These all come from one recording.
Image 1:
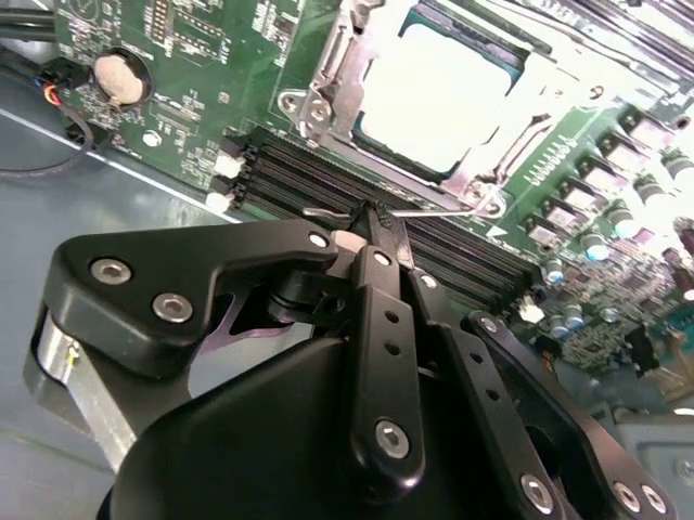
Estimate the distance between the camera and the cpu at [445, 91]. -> 14.8 centimeters
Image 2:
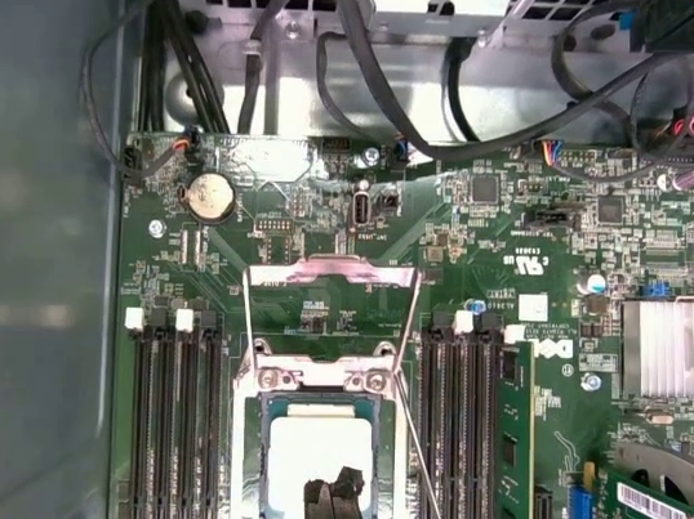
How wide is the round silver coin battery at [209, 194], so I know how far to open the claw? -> 2.2 centimeters
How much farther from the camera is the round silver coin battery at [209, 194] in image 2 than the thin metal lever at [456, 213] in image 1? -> 4.4 centimeters
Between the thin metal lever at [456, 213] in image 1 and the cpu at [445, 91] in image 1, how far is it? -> 5.1 centimeters
